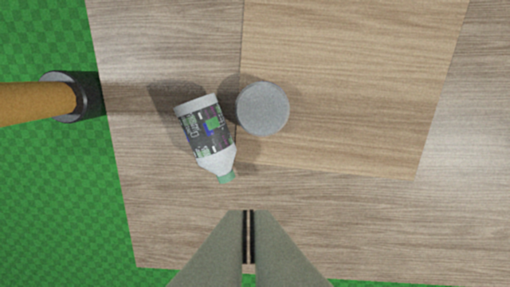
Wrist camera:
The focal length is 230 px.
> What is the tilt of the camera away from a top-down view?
about 17°
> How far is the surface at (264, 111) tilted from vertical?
about 90°
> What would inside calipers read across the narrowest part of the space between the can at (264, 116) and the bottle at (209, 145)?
about 1.9 cm
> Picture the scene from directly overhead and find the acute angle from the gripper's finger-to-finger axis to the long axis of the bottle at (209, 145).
about 70°
